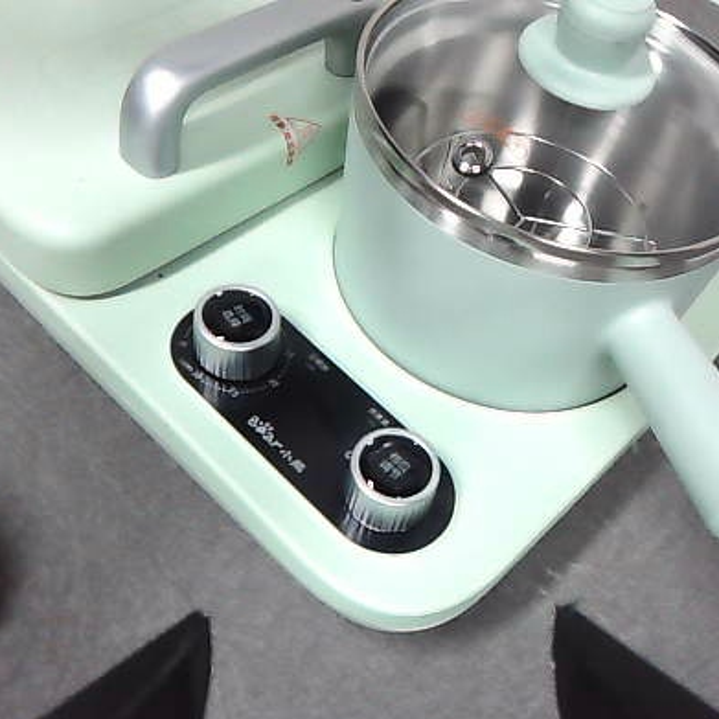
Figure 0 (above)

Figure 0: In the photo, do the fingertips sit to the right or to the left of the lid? left
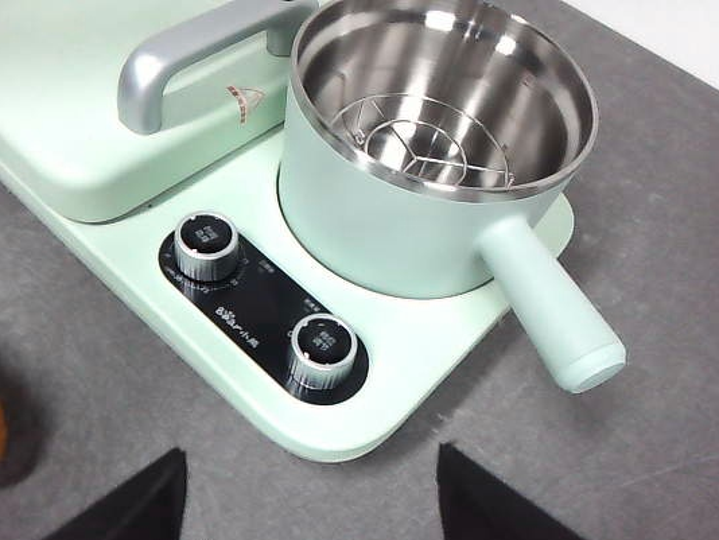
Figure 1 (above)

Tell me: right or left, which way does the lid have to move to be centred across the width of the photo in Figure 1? right
